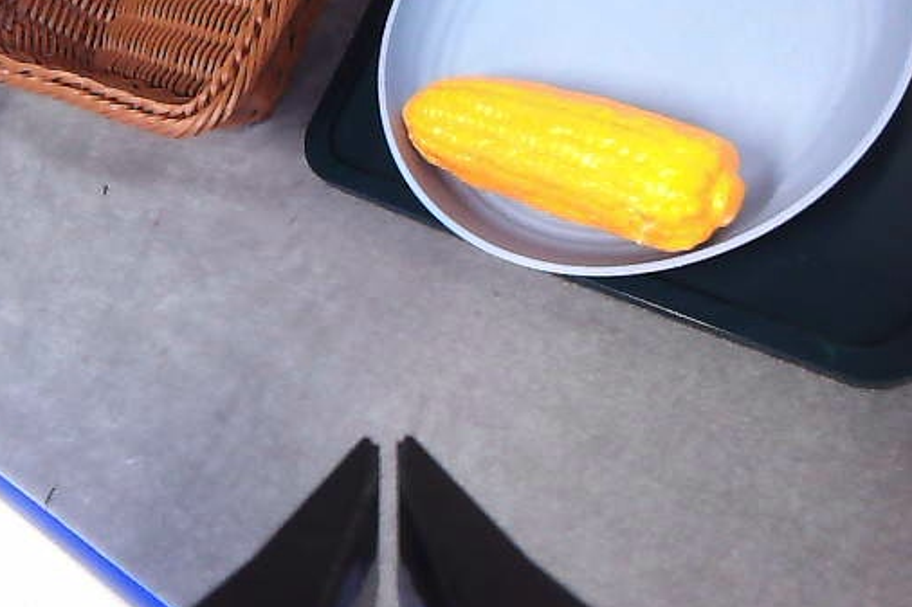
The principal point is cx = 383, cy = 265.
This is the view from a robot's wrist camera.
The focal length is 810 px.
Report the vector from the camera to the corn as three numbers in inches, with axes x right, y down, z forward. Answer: (3.2, -1.2, 10.5)
